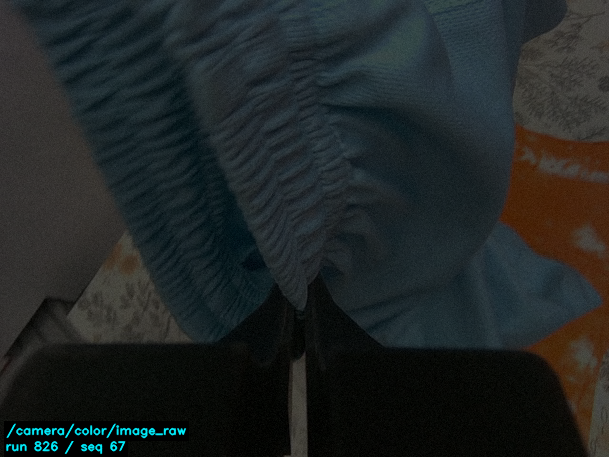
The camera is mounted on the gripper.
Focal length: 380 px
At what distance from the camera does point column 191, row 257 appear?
Approx. 0.11 m.

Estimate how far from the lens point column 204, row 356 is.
Approx. 0.03 m.

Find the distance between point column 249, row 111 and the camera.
Approx. 0.09 m.

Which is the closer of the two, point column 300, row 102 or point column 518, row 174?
Point column 300, row 102.

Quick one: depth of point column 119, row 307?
Approx. 0.47 m.

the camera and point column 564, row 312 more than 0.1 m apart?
Yes.

